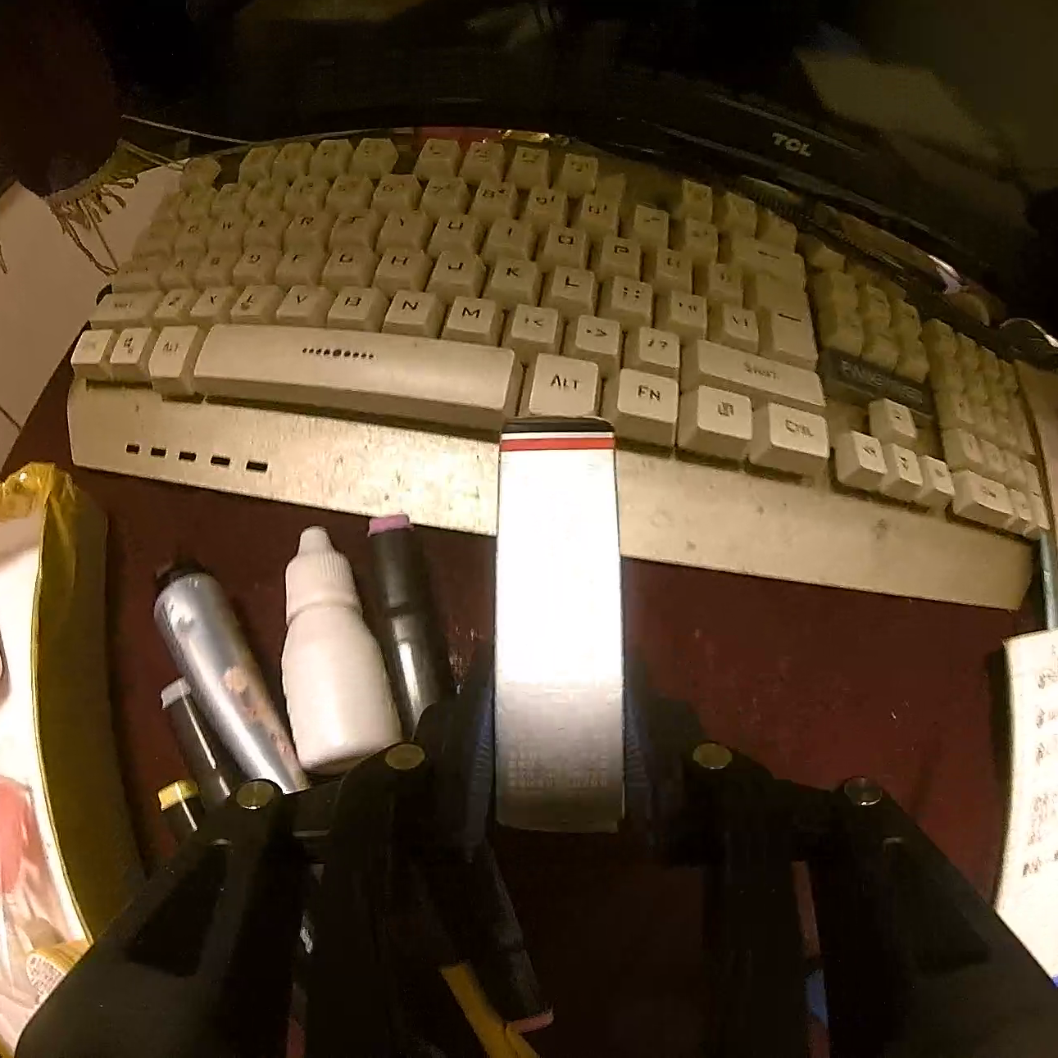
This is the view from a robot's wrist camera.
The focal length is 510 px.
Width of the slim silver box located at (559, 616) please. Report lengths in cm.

2.6cm.

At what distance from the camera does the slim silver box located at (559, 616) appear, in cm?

10.3cm.

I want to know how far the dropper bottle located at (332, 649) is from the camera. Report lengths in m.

0.105m.

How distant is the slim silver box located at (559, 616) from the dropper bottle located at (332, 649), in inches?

2.1in.

